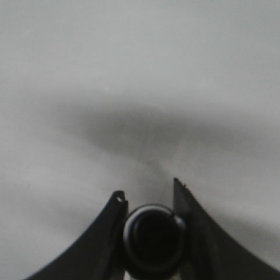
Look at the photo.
Q: The whiteboard seen at (136, 70) is it farther from camera than the marker seen at (153, 239)?
[A] No [B] Yes
A: [B] Yes
Q: how far away is the spot at (209, 180) from the camera in this shot
[A] 16.0cm [B] 30.1cm [C] 4.5cm [D] 8.5cm
A: [A] 16.0cm
Q: Which has the larger distance to the camera, the spot at (38, 43) or the spot at (74, 243)?
[A] the spot at (74, 243) [B] the spot at (38, 43)
A: [B] the spot at (38, 43)
